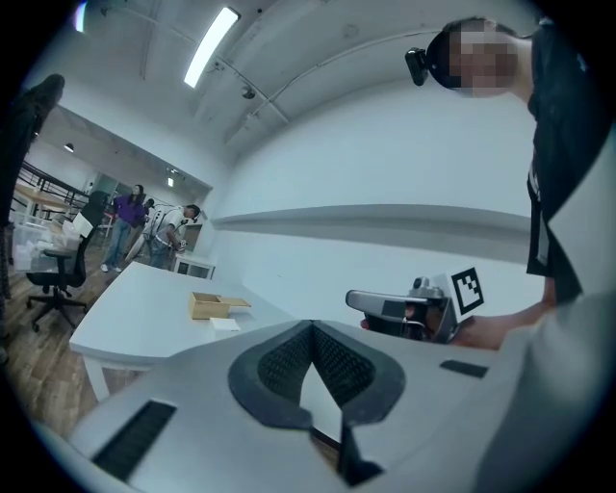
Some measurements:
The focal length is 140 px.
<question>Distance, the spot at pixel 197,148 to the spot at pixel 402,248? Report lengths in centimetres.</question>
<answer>367 centimetres</answer>
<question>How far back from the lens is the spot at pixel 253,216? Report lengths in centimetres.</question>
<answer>148 centimetres</answer>
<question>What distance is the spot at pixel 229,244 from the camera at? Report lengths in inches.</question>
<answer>75 inches</answer>
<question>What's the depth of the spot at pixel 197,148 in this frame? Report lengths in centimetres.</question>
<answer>216 centimetres</answer>
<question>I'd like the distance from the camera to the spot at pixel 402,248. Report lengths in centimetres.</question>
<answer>67 centimetres</answer>
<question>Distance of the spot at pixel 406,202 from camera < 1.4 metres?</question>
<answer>yes</answer>
